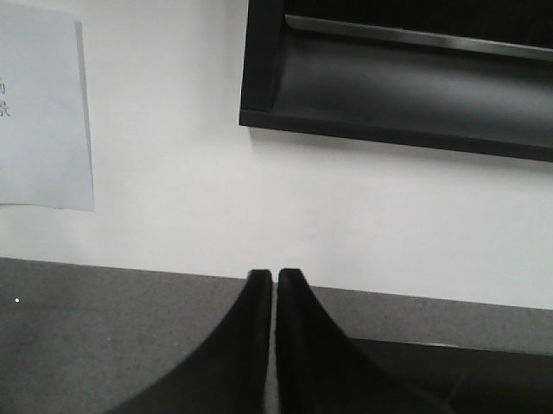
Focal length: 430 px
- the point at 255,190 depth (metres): 0.623
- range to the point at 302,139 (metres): 0.581
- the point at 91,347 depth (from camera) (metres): 0.580
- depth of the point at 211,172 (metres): 0.607
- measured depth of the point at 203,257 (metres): 0.694
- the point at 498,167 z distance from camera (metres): 0.605
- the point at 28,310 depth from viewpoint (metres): 0.617
